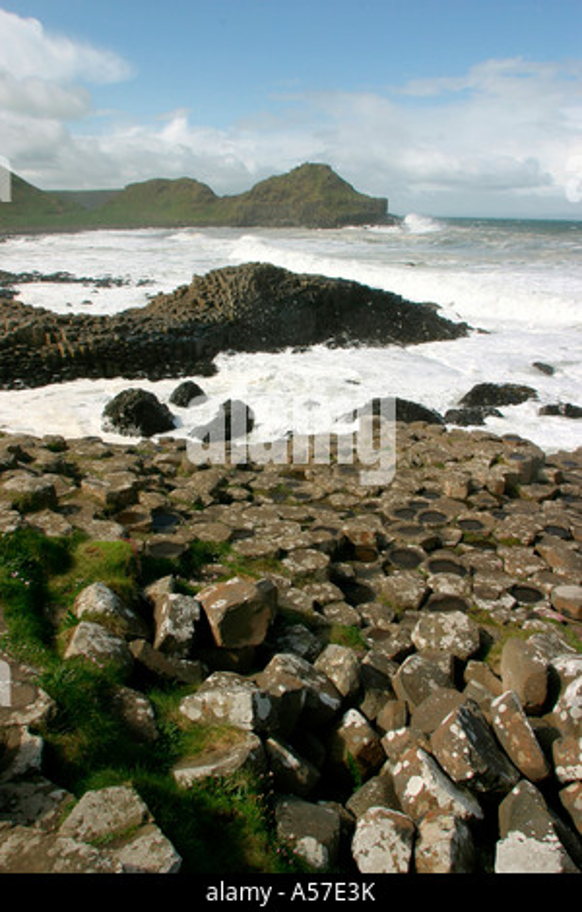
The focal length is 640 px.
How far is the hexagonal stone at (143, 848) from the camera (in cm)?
257.4
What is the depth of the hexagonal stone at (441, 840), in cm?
313.3
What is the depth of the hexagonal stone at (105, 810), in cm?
276.0
